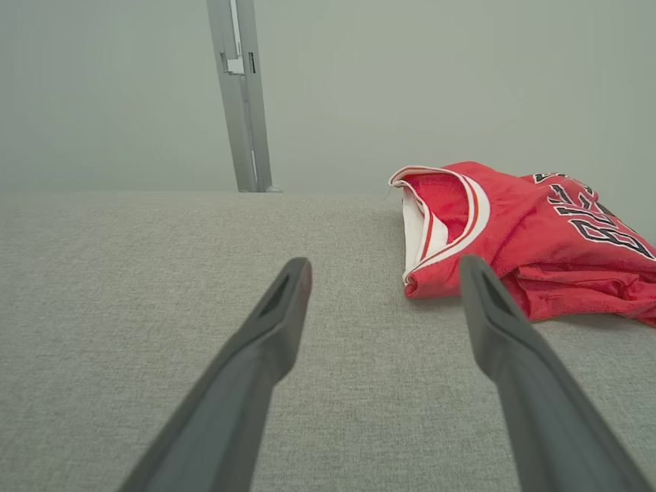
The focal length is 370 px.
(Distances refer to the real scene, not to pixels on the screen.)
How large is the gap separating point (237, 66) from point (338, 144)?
0.210m

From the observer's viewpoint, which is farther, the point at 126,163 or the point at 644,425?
the point at 126,163

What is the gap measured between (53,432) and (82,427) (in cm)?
1.4

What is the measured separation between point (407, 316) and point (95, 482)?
205 mm

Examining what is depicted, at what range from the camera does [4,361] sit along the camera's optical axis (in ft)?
0.854

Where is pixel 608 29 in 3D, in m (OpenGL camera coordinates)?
(0.482, 0.375, -0.567)

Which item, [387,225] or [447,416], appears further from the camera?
[387,225]

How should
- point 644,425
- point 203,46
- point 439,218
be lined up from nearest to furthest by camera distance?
point 644,425 → point 439,218 → point 203,46

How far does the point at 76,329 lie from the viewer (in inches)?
10.97

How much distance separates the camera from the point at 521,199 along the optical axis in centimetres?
29.3

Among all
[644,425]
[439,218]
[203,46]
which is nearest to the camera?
[644,425]

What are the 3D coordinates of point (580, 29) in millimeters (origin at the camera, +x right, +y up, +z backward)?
(431, 371, -571)

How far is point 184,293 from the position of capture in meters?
0.305

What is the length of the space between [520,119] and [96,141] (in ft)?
2.543

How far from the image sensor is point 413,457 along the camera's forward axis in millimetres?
197

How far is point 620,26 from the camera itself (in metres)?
0.565

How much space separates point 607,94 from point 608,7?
5.77 inches

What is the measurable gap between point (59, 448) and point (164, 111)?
58.7cm

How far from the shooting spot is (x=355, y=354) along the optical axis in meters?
0.250

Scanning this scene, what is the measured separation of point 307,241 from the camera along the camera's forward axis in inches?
14.22

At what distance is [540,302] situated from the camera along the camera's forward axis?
26.6cm

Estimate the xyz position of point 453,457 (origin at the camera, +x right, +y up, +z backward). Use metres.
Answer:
(0.068, -0.115, -0.196)
